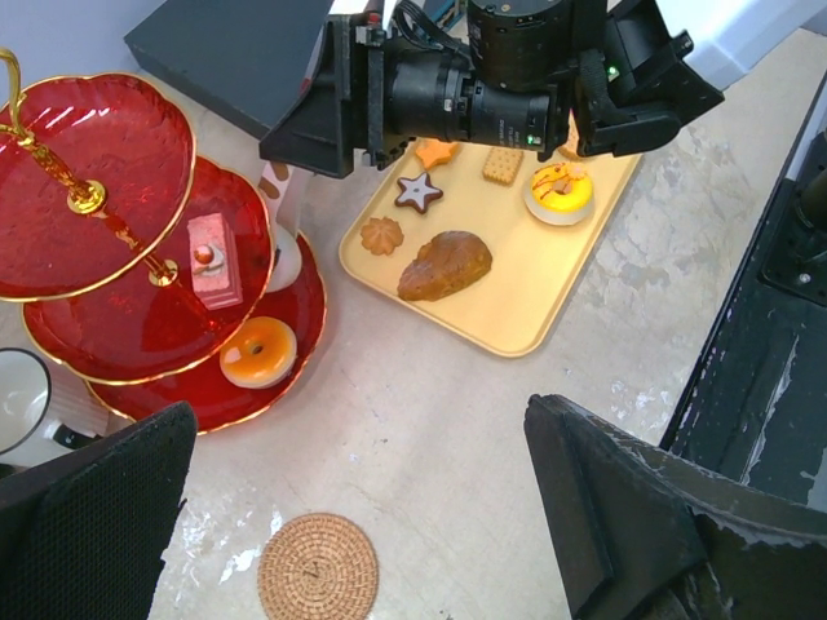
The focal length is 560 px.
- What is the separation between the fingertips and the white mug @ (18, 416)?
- The gap is 42.4 cm.
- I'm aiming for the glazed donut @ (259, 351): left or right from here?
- Should be left.
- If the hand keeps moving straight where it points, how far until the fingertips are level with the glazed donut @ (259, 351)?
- That'd be 23.1 cm.
